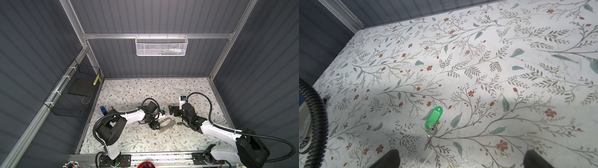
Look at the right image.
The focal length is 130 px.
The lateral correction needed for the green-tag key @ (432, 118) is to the left.
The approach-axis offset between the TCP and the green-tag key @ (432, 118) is 14.2 centimeters.
